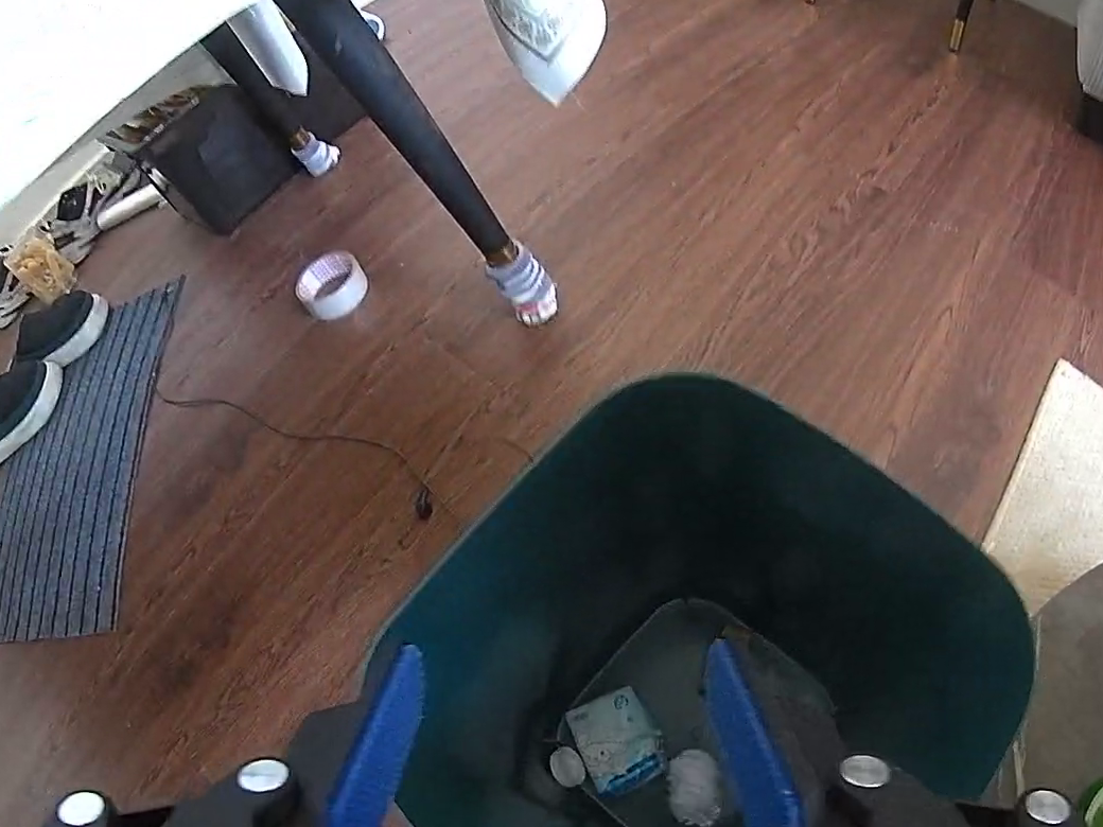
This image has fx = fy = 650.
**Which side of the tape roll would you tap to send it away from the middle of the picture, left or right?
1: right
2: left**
1

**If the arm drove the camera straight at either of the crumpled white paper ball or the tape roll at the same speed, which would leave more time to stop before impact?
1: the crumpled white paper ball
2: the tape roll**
2

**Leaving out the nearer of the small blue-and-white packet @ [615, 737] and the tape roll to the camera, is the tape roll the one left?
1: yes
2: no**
1

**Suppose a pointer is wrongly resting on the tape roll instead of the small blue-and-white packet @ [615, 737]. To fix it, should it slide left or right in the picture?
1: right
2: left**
1

